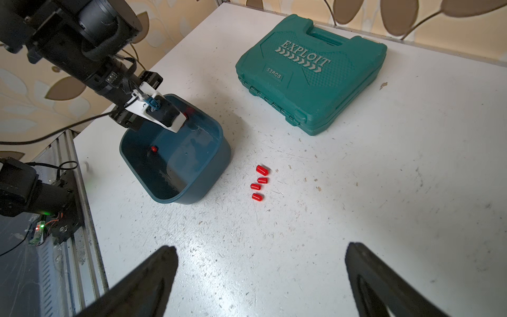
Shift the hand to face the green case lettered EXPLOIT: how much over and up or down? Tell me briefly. About 9.1cm right and 6.7cm up.
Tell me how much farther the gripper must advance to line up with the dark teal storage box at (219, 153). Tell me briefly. 21.8cm along the approach axis.
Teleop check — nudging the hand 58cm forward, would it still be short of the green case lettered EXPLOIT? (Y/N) N
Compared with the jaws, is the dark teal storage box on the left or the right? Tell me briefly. Left, as far as I can tell.
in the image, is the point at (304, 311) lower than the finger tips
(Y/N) Y.
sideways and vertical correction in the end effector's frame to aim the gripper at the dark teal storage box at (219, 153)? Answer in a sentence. Move the gripper 6.8cm left and 4.9cm down.
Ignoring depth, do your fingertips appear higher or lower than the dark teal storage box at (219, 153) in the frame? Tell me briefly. The fingertips are lower in the frame.
